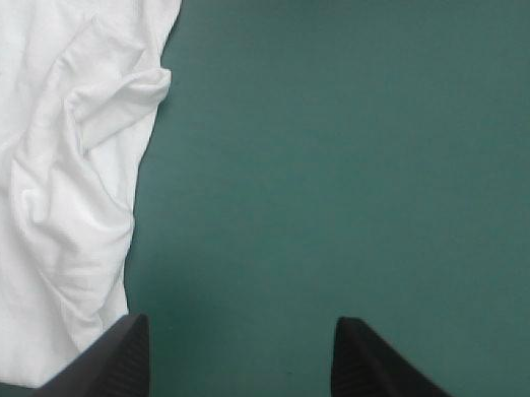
The separation between the fingertips and the T-shirt at column 15, row 203 measures 0.228 metres.
